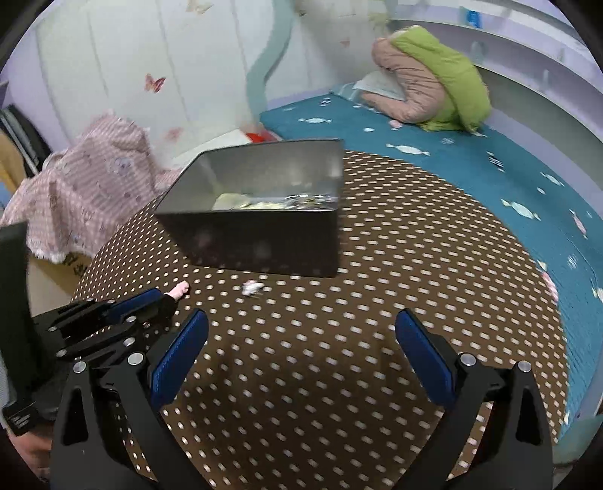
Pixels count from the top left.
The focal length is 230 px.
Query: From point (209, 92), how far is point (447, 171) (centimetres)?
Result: 125.2 cm.
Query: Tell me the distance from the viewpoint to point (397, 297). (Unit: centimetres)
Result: 15.7 cm.
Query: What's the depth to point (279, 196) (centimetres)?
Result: 24.2 cm.
